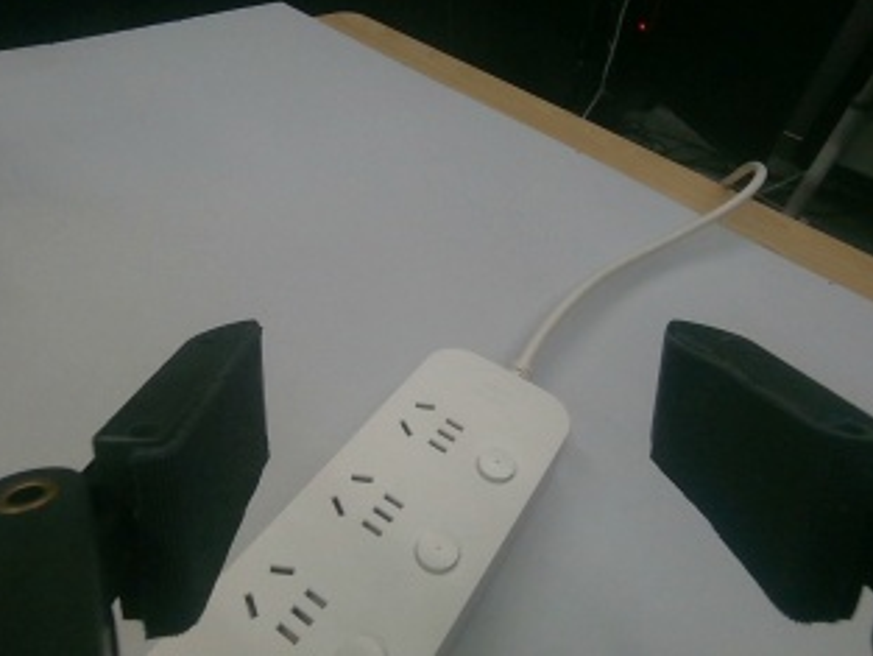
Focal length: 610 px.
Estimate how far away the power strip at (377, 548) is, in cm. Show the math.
True size ~ 6.6 cm
Edge pixels: (311, 485), (456, 623)
Apparent size = sqrt((456 - 311)**2 + (623 - 485)**2) = 200 px
Depth = focal length * true size / apparent size = 610 * 6.6 / 200 = 20.1 cm
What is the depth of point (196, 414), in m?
0.072
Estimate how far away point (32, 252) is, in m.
0.339
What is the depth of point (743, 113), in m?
1.834
